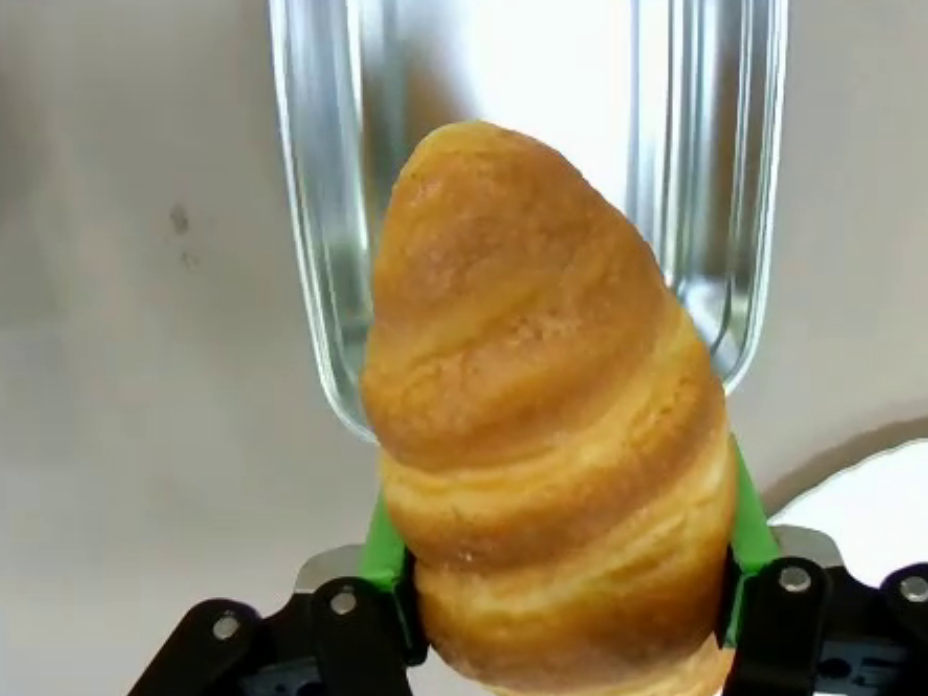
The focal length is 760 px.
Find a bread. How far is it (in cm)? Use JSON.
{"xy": [543, 395], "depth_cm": 10.1}
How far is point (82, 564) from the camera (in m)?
0.29
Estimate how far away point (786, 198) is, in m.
0.26
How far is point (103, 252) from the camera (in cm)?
23.9
